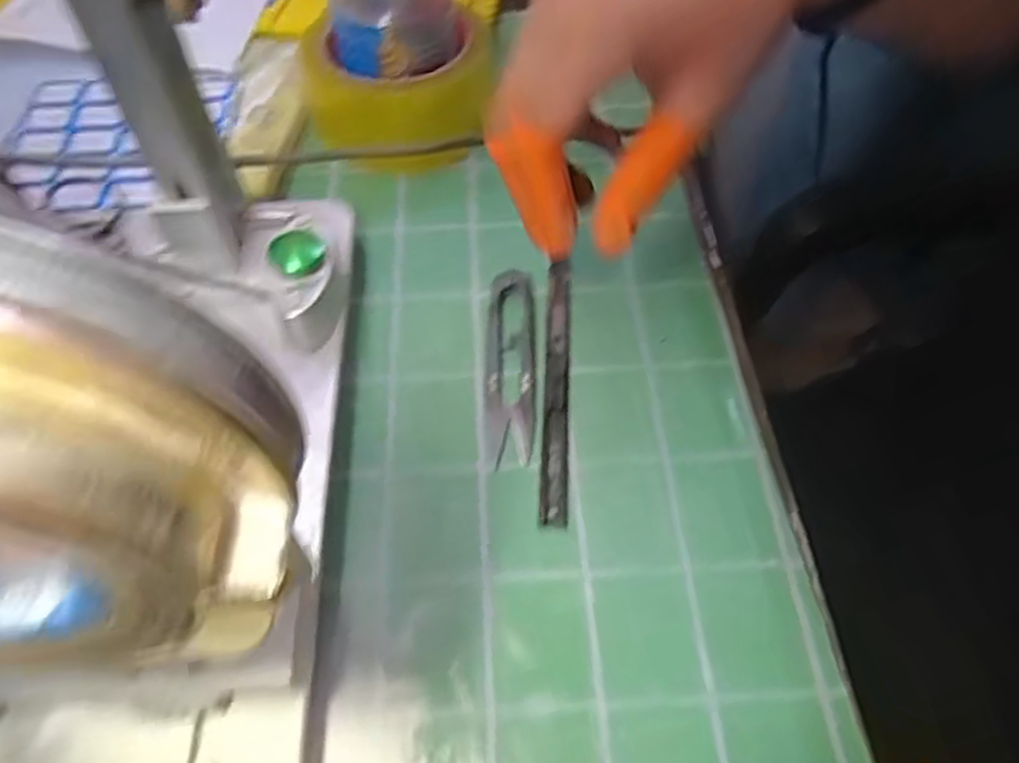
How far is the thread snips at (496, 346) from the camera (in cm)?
35.4
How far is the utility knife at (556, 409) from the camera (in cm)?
34.7
